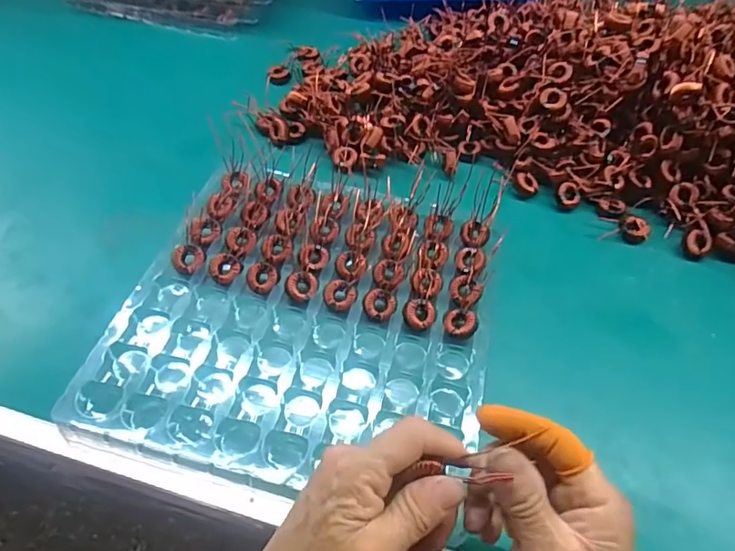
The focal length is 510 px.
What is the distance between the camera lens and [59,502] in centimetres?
96.8

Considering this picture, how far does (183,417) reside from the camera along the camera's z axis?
36.6cm

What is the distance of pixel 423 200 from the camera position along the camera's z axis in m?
0.483

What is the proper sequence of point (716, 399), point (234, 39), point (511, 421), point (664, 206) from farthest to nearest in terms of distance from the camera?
point (234, 39)
point (664, 206)
point (716, 399)
point (511, 421)

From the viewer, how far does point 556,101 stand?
521 millimetres

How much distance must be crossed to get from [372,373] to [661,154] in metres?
0.368

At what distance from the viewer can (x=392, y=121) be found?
1.832ft

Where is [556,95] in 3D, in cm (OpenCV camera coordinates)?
(19.1, -18.2, 52.0)

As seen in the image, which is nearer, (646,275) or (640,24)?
(646,275)

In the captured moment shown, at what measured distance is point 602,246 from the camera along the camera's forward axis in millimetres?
500

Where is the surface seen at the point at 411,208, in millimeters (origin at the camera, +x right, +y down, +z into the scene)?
(42, -63, 485)

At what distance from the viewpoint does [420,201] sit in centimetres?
48.4

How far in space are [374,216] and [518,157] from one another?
181 millimetres

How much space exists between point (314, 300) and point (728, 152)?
0.418 metres

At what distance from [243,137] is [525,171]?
292 millimetres

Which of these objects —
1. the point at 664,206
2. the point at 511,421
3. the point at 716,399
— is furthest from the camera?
the point at 664,206

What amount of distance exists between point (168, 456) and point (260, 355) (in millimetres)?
99

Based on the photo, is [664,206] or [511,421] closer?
[511,421]

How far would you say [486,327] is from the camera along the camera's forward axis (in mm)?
420

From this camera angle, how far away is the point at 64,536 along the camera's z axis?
95.3cm

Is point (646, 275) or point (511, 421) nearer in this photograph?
point (511, 421)

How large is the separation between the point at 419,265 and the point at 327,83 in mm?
272

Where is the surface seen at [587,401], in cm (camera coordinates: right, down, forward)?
(17.4, 10.0, 40.6)
